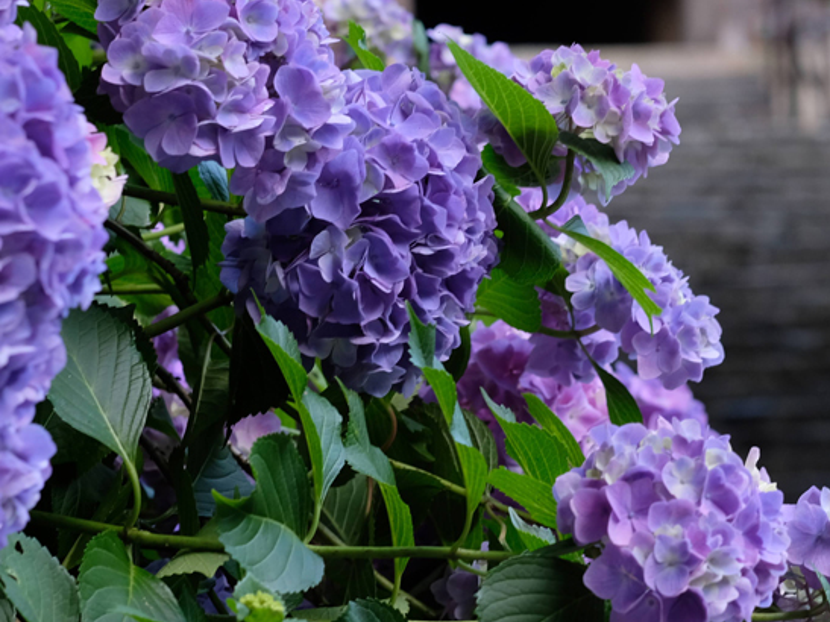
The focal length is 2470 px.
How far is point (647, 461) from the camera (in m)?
1.476
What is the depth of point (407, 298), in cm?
150.0
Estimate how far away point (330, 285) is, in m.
1.488
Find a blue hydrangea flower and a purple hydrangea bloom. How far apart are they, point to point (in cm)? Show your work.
Blue hydrangea flower: at (672, 527), depth ~ 147.0 cm
Purple hydrangea bloom: at (375, 235), depth ~ 149.2 cm
Offset across the image ~ 25.0 cm
Depth offset = 149.2 - 147.0 = 2.2 cm
Straight-line distance = sqrt(offset across the image**2 + depth offset**2) = sqrt(25.0**2 + 2.2**2) = 25.1 cm
